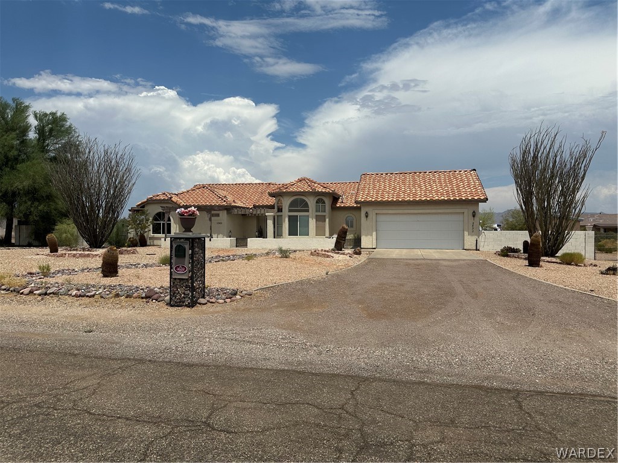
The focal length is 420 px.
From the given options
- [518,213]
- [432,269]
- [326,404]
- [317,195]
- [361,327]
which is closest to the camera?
[326,404]

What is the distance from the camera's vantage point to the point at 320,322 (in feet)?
26.2

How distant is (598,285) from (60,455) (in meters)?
13.3

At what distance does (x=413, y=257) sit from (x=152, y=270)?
38.8 feet

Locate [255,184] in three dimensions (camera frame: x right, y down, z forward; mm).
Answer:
(-4676, -4094, 36719)

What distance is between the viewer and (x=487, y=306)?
921 cm

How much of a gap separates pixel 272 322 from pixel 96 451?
4.62m

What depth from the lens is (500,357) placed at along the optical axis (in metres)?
5.91

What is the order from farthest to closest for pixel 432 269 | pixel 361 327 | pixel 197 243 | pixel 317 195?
pixel 317 195 > pixel 432 269 > pixel 197 243 > pixel 361 327

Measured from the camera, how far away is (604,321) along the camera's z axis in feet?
26.1

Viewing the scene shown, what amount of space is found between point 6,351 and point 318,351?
14.8ft

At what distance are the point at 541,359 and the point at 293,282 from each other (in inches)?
289

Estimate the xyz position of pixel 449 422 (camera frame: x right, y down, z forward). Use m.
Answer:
(1.31, 1.78, 3.89)

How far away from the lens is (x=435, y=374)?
5207 millimetres

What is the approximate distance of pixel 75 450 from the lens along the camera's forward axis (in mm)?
3412

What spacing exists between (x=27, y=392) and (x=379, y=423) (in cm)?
375

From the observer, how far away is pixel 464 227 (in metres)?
25.5

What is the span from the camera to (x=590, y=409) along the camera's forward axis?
4.20 m

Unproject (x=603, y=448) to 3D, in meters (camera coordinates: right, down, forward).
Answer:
(2.45, 1.81, 3.49)

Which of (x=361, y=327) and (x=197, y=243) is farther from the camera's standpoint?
(x=197, y=243)

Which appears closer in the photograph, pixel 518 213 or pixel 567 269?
pixel 567 269

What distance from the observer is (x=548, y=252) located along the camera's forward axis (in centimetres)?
2159
